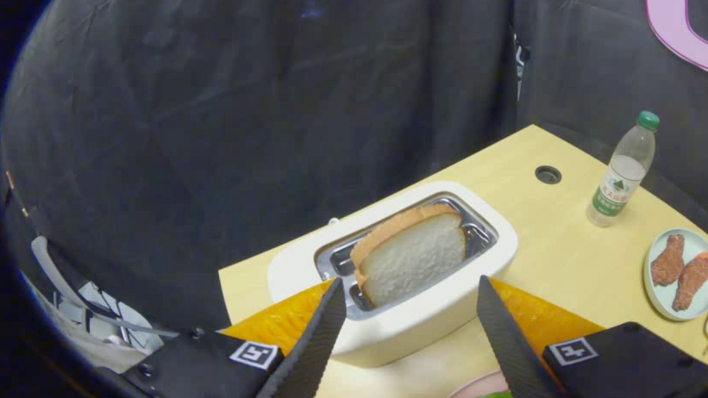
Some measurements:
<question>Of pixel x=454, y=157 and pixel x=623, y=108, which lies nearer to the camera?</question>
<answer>Pixel x=623, y=108</answer>
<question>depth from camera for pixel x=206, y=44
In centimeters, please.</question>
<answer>37.7 cm</answer>
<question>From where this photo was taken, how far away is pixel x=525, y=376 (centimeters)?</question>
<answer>6.1 cm</answer>
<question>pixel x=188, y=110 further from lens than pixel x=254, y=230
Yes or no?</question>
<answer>No</answer>
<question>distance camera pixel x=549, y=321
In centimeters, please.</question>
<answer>8.1 cm</answer>
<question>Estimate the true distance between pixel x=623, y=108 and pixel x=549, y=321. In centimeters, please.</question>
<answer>62.5 cm</answer>
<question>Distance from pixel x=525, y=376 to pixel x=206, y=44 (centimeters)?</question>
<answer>58.4 cm</answer>
